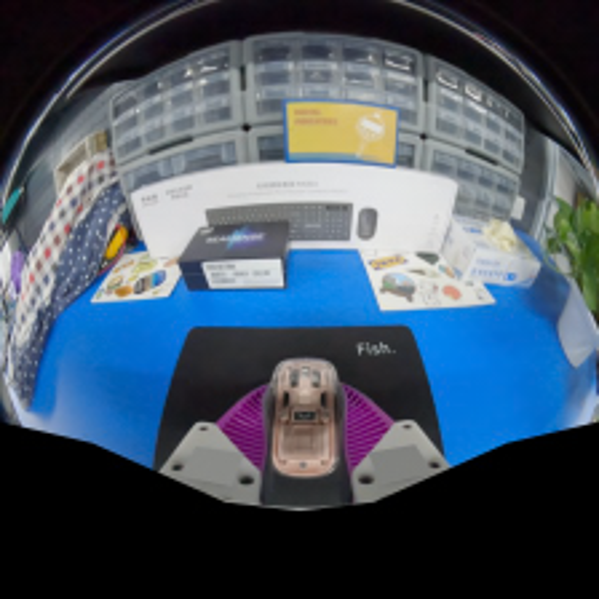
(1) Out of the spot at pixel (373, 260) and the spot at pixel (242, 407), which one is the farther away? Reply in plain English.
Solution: I think the spot at pixel (373, 260).
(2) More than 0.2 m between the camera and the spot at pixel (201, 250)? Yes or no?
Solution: yes
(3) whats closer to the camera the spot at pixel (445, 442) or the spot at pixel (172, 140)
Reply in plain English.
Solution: The spot at pixel (445, 442), I think.
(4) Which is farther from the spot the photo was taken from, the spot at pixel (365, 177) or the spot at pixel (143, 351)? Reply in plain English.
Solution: Farther: the spot at pixel (365, 177)
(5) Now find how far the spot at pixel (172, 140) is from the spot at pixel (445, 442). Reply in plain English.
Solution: It's about 0.560 m.
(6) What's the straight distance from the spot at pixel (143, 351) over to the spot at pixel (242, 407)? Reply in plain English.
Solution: Looks like 0.204 m.
